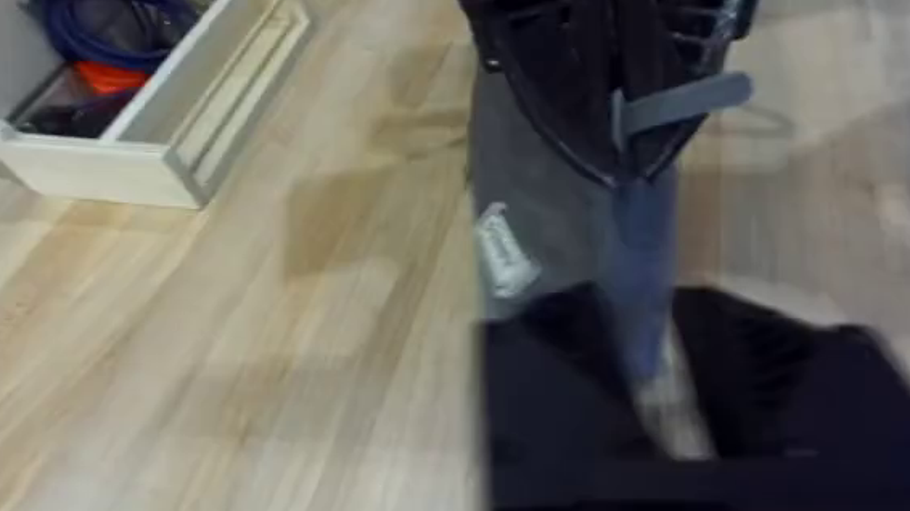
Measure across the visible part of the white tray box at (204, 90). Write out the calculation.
Physical span ≈ 20.0 cm
Opposite edges: (45, 195), (309, 22)
Apparent span = √((309 − 45)² + (195 − 22)²) = 316 px
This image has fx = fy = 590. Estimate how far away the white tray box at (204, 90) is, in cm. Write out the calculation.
Depth = focal length × physical span / apparent span = 590 × 20.0 / 316 = 37.3 cm
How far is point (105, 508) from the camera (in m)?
0.24
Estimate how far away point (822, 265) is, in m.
0.28
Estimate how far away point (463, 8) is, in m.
0.17
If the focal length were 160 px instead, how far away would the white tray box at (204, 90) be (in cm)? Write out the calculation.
Depth = focal length × physical span / apparent span = 160 × 20.0 / 316 = 10.1 cm
